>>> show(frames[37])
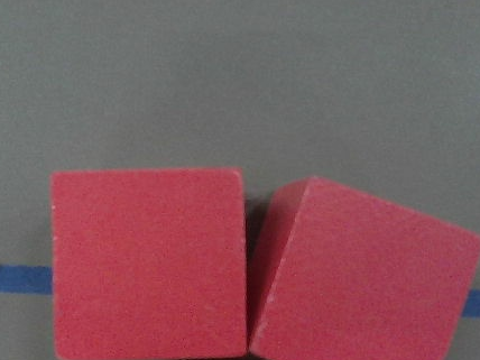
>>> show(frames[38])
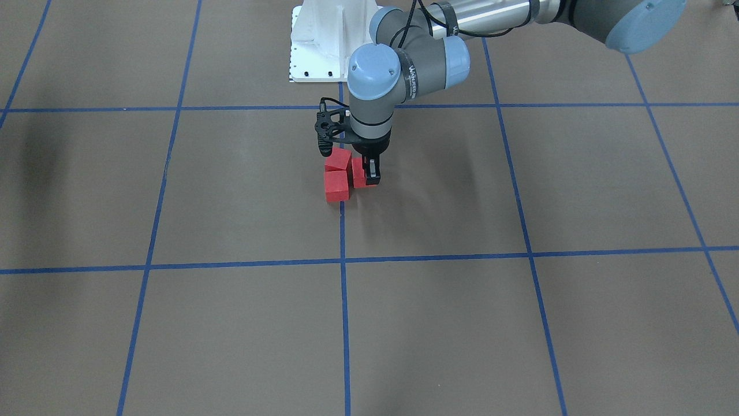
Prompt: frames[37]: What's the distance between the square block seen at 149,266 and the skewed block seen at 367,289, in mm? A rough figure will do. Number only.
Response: 59

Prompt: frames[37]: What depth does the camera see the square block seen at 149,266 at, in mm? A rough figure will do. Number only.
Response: 137

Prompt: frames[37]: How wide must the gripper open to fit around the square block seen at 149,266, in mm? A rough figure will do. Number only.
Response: 50

